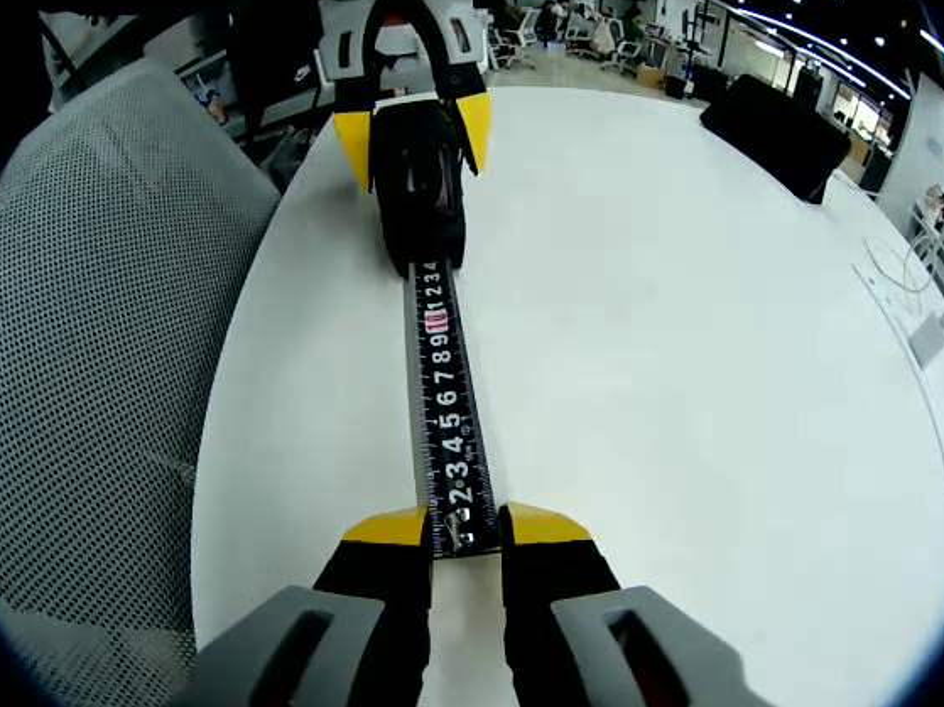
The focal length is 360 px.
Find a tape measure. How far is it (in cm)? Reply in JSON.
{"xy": [463, 512], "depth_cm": 11.6}
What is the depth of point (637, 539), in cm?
11.0
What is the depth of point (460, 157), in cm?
16.5
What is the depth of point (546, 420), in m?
0.14
